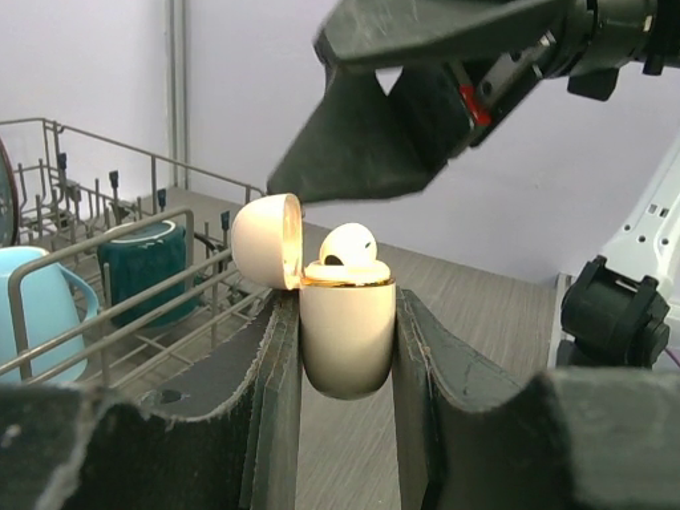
Now find how far the surface at [225, 108] is from the surface at [384, 164]. Tell me briefly.
Answer:
Straight line: 78.2 centimeters.
Which is the far one, the surface at [92, 182] or the surface at [11, 446]? Tell me briefly.
Answer:
The surface at [92, 182] is the farther one.
Say the depth of the surface at [97, 311]. Tell me briefly.
Answer:
49.2 centimeters, roughly.
Which one is more distant from the lens: the surface at [384, 164] or the surface at [68, 44]? Tell me briefly.
Answer:
The surface at [68, 44] is the farther one.
How far is the surface at [225, 108] from where the picture was taken? Tell me briefly.
Answer:
Around 94.3 centimeters.
